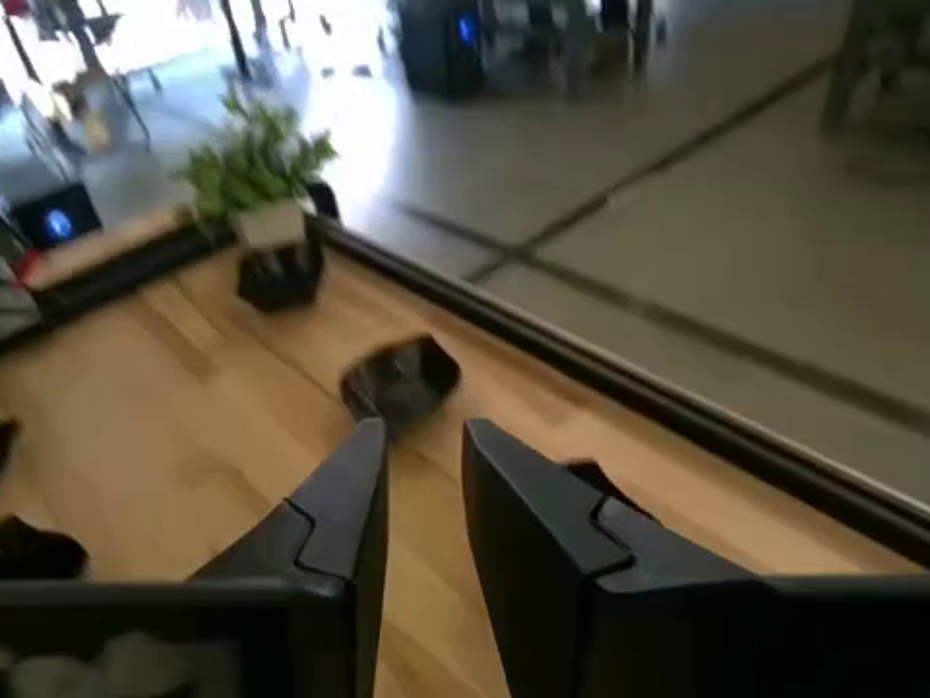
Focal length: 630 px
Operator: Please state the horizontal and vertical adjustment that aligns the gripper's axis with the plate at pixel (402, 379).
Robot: 0.5cm right / 13.4cm down
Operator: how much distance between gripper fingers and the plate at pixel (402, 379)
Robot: approximately 36.3cm
